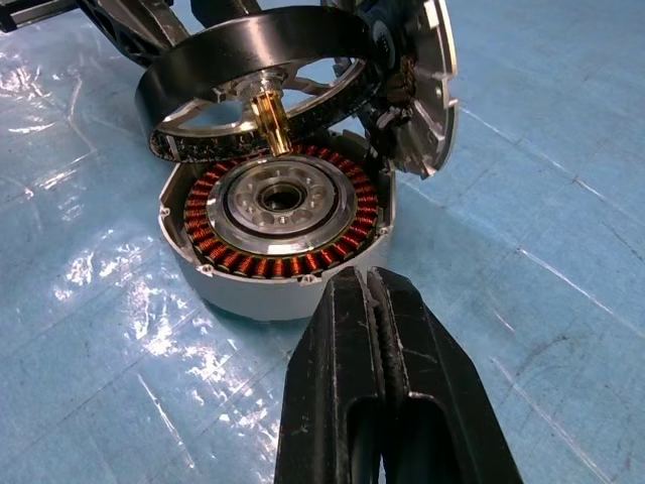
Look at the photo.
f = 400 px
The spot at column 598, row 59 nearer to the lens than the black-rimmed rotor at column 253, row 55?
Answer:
No.
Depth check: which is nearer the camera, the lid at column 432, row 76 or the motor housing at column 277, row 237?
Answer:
lid
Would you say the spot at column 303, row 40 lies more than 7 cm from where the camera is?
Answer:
Yes.
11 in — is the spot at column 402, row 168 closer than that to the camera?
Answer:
Yes.
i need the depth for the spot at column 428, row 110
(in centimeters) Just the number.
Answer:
11.7
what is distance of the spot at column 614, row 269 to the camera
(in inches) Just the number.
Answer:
7.0
